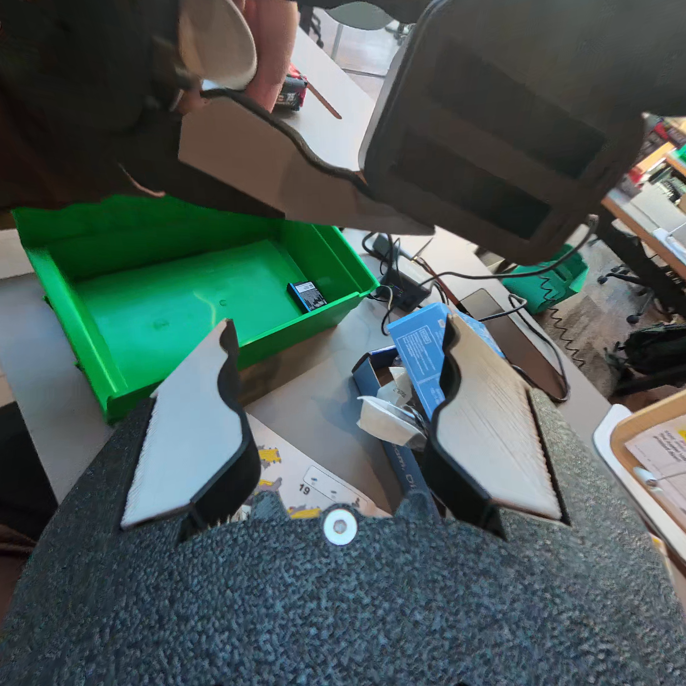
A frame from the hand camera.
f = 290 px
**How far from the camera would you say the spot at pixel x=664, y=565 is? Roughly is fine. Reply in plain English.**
43 cm or so.

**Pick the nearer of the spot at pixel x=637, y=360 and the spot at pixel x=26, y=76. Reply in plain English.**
Going with the spot at pixel x=26, y=76.

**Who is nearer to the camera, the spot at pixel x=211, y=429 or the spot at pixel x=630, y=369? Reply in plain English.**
The spot at pixel x=211, y=429, by the look of it.

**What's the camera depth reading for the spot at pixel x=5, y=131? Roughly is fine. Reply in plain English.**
I'd estimate 13 cm.

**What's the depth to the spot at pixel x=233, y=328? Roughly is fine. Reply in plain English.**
13 cm or so.

